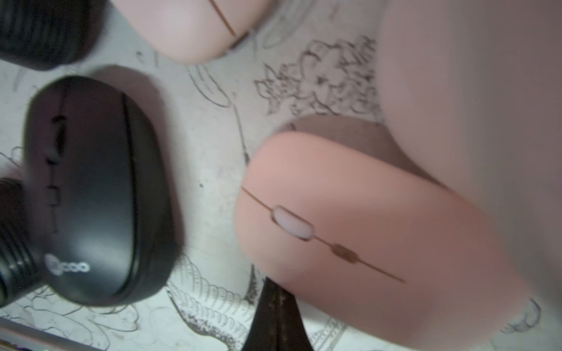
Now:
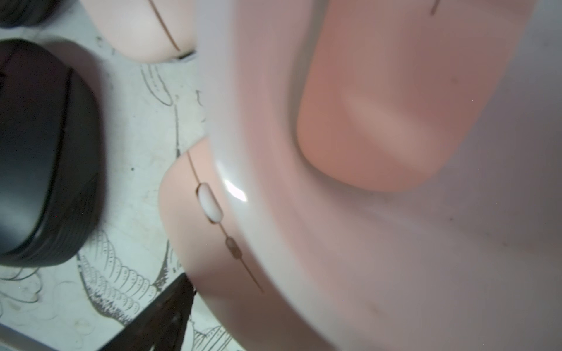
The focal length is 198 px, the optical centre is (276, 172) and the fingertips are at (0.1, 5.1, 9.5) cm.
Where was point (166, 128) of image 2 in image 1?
[228, 133]
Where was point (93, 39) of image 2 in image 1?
[134, 55]
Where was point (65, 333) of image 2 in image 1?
out of view
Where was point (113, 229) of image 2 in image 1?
[194, 250]
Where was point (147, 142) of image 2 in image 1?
[211, 153]
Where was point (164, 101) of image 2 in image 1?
[221, 103]
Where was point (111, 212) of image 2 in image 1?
[188, 234]
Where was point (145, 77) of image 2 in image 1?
[196, 82]
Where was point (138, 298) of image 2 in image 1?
[231, 314]
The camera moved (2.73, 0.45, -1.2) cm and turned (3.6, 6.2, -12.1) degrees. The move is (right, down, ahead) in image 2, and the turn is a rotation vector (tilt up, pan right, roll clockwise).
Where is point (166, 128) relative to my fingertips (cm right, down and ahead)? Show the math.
In image 1: (228, 133)
Lens distortion: small
Without the rotation = (228, 133) rotated by (-3.6, -6.2, 12.1) degrees = (214, 133)
Parallax in x = 214 − 166 = 48 px
Pixels from centre = 214 − 276 = -62 px
Depth = (focal length × move right − pixels from centre × move ahead) / parallax = (198 × 2.73 − (-62) × (-1.2)) / 48 = (540.54 − 74.4) / 48 = 466.14 / 48 = 9.7 cm
Right of the camera ≈ -5.4 cm
Down from the camera ≈ -2.0 cm
From the fingertips = (right, down, depth) − fingertips = (-5.4, -2.0, 9.7) − (0.1, 5.1, 9.5) = (-5.5, -7.1, 0.2) cm
Between the fingers? no
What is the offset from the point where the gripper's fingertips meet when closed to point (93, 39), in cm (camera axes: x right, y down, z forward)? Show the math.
In image 1: (134, 55)
Lens distortion: small
Without the rotation = (134, 55) rotated by (-3.6, -6.2, 12.1) degrees = (134, 33)
Parallax in x = 134 − 93 = 41 px
Pixels from centre = 134 − 276 = -142 px
Depth = (focal length × move right − pixels from centre × move ahead) / parallax = (198 × 2.73 − (-142) × (-1.2)) / 41 = (540.54 − 170.4) / 41 = 370.14 / 41 = 9.0 cm
Right of the camera ≈ -8.4 cm
Down from the camera ≈ -5.7 cm
From the fingertips = (right, down, depth) − fingertips = (-8.4, -5.7, 9.0) − (0.1, 5.1, 9.5) = (-8.5, -10.8, -0.5) cm
Between the fingers? no
